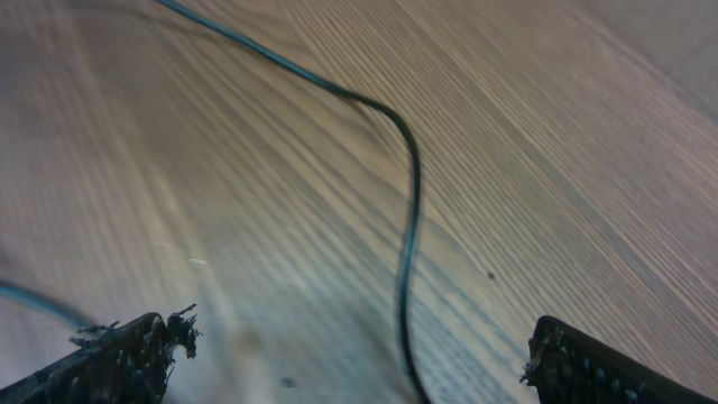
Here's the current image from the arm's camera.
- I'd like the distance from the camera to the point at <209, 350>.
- 16.4 centimeters
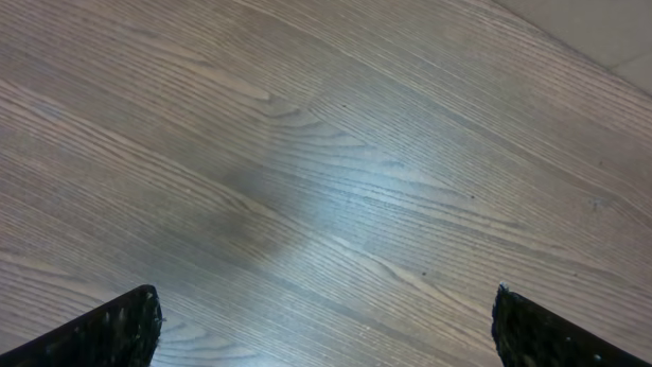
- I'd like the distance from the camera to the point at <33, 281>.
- 38.0 centimeters
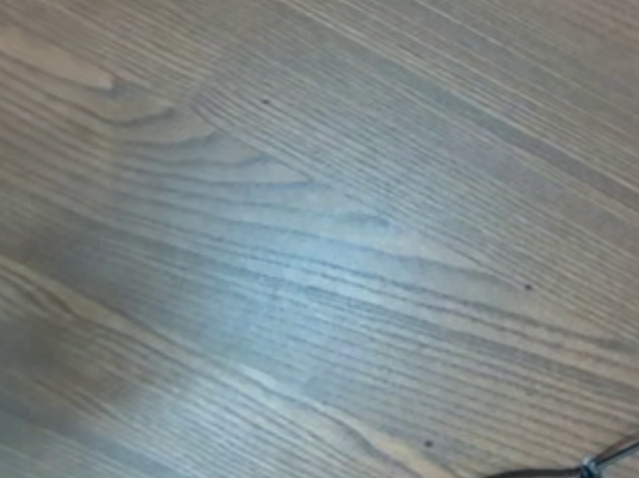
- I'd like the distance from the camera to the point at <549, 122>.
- 47.7 centimeters
